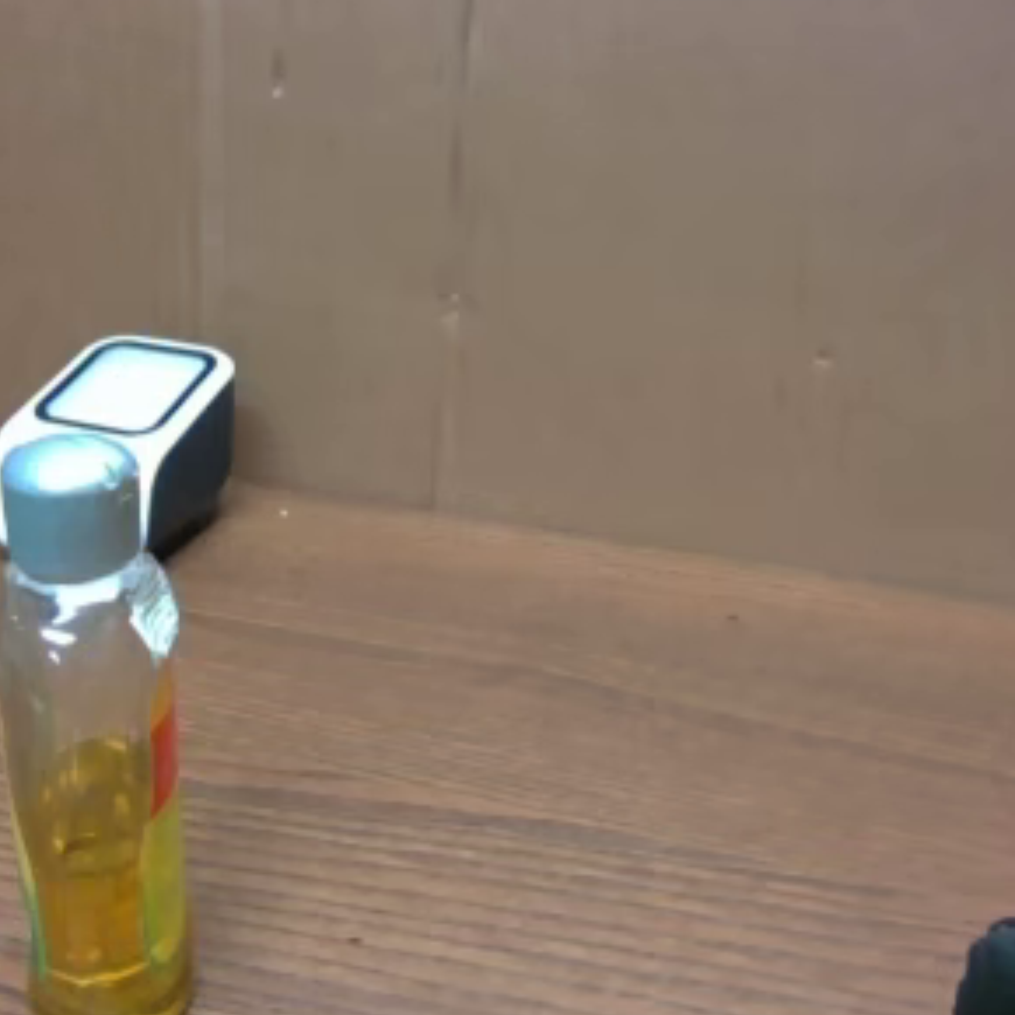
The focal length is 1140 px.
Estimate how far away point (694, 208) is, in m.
0.560
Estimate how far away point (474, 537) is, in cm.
63.3
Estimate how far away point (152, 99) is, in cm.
61.6
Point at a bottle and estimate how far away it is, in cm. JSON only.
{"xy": [85, 628], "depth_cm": 26.3}
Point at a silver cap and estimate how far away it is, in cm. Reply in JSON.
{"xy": [68, 474], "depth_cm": 25.4}
